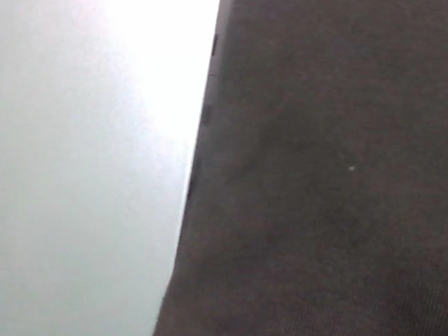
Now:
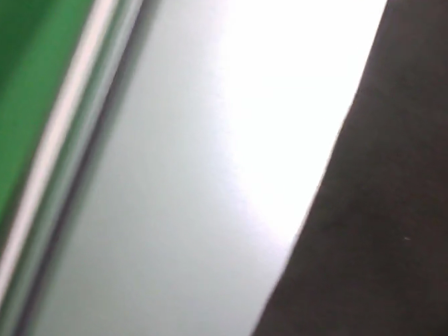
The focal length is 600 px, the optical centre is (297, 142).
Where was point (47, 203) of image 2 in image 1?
out of view
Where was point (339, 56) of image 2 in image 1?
out of view
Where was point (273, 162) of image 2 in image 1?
[135, 86]
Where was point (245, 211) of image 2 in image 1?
[108, 163]
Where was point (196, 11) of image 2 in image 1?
out of view
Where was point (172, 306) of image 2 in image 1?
[30, 313]
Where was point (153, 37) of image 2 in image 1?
out of view
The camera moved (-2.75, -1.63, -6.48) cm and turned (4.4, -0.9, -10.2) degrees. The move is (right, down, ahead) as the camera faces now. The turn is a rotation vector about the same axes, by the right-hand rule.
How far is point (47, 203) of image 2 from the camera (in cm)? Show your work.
Same point in image 1: out of view, so can't triangulate
Depth by eye ≈ 22.7 cm
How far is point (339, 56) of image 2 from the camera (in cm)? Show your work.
Same point in image 1: out of view, so can't triangulate
Depth by eye ≈ 21.9 cm
